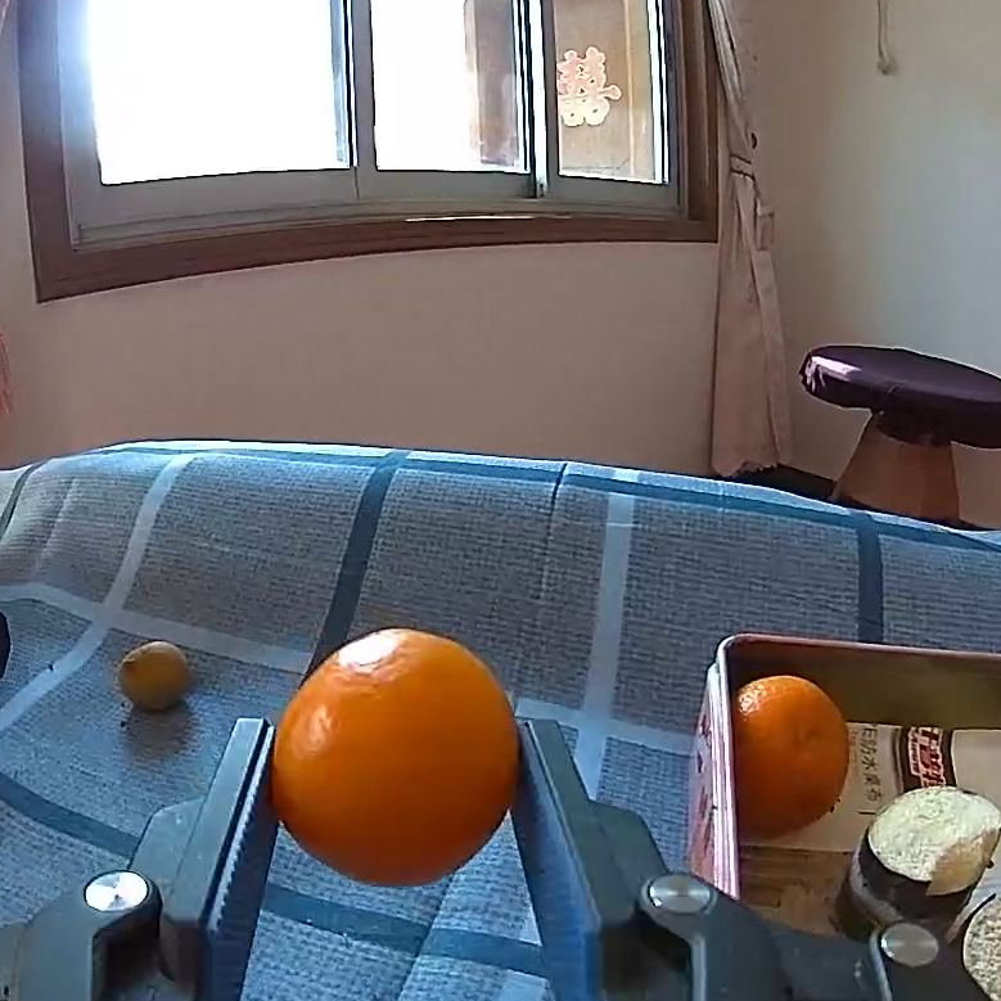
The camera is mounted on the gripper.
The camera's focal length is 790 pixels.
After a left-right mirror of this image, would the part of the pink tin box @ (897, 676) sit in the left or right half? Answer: left
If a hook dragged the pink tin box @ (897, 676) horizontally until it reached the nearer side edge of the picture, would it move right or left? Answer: right
